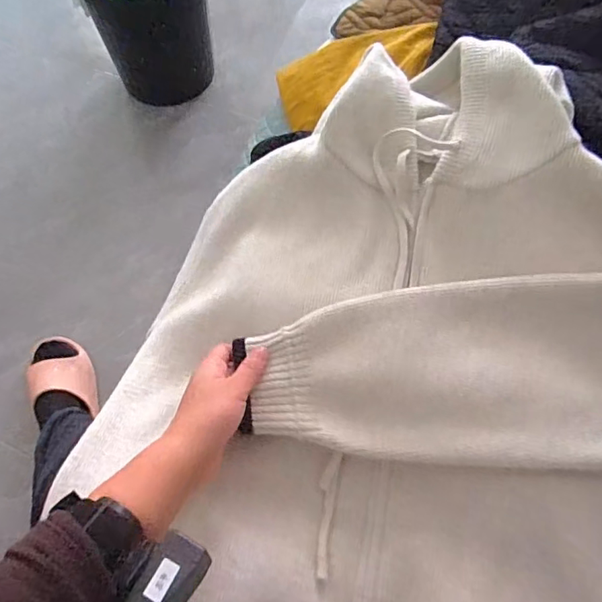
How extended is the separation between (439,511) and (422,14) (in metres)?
0.612

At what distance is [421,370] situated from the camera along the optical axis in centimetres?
46.3

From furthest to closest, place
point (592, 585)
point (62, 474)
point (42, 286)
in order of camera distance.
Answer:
point (42, 286) > point (62, 474) > point (592, 585)

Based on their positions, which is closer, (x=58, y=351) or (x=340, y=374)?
(x=340, y=374)

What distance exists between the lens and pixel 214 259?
0.577 metres

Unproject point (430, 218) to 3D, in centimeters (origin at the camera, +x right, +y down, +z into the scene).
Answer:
(12.2, -7.9, 50.8)

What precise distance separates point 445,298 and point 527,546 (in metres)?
0.198

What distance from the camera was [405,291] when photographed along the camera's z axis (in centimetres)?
47.6

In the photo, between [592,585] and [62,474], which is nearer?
[592,585]

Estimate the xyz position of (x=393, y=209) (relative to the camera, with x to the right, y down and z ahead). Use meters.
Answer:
(0.090, -0.091, 0.525)

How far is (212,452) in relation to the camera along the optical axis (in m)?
0.426

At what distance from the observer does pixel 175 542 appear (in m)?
0.365

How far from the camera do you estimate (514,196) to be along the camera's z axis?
19.43 inches

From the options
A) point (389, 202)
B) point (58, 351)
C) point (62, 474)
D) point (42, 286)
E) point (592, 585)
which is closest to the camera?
point (592, 585)

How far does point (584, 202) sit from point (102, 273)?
0.828 m

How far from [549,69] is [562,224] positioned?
0.521ft

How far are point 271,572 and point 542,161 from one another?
0.423 m

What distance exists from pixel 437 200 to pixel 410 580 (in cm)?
32.8

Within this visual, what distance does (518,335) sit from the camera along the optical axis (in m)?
0.464

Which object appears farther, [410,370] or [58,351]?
[58,351]

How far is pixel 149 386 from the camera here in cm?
53.9

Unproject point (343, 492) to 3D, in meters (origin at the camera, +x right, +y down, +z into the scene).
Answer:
(0.036, 0.167, 0.481)

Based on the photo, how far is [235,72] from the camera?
1242 mm
